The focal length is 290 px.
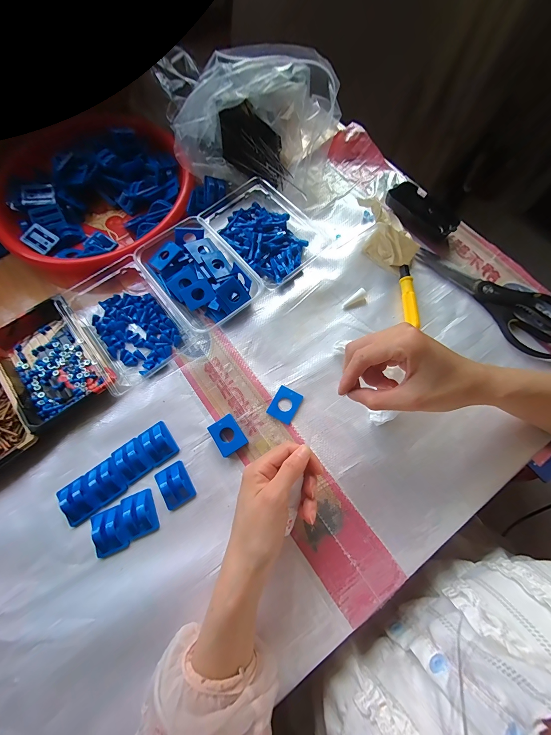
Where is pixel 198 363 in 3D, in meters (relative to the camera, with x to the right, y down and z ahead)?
(-0.102, -0.005, 0.378)

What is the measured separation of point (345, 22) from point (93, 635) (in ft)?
5.243

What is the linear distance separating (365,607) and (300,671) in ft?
0.284

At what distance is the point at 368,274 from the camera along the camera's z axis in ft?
1.353

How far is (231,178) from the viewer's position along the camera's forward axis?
0.452 meters

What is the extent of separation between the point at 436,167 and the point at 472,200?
9.98 inches

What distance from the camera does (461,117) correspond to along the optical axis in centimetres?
104.0

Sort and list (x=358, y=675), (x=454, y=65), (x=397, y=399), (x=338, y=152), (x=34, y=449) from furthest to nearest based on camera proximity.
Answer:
1. (x=454, y=65)
2. (x=338, y=152)
3. (x=34, y=449)
4. (x=358, y=675)
5. (x=397, y=399)

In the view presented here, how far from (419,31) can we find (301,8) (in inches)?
15.21

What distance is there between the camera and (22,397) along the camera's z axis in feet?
1.165

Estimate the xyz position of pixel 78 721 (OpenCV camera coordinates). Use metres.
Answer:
(-0.184, 0.330, 0.266)

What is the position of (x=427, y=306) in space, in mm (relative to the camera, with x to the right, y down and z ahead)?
(211, -85, 395)

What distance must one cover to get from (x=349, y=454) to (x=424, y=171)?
1.384m

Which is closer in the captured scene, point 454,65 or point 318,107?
point 318,107

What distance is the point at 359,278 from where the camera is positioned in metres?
0.411

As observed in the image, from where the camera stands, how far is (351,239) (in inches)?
17.30

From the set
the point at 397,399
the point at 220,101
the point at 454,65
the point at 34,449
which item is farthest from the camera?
the point at 454,65

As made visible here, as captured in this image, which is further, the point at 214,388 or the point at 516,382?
the point at 214,388

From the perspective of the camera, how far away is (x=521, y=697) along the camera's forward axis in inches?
7.04

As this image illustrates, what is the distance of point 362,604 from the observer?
28.9 centimetres

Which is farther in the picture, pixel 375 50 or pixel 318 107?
pixel 375 50

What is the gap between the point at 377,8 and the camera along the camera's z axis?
88.5cm

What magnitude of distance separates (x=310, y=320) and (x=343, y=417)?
138mm
